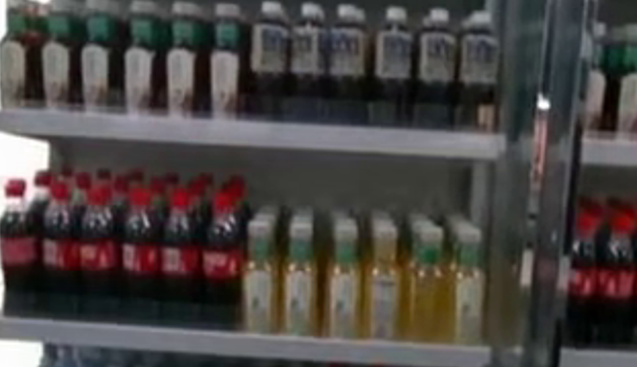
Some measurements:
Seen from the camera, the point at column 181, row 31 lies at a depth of 118.5 cm.
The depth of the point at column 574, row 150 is 103.6 cm.
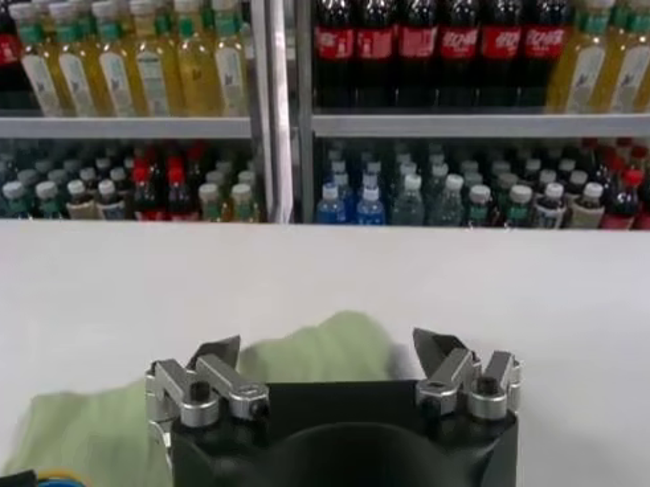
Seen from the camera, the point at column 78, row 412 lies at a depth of 20.0 cm.
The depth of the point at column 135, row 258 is 30.2 cm.
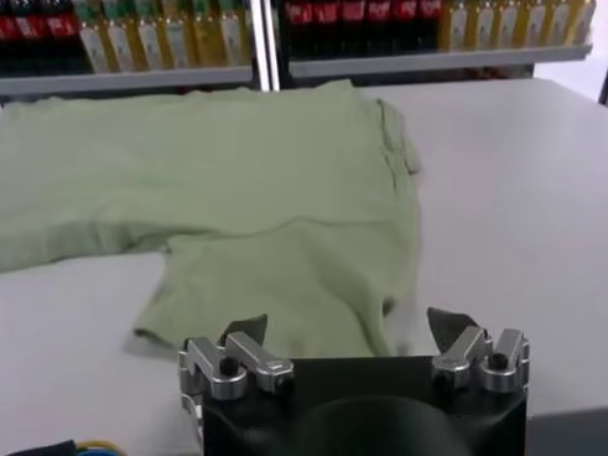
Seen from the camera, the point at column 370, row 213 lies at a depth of 37.5 cm.
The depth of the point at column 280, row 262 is 32.1 cm.
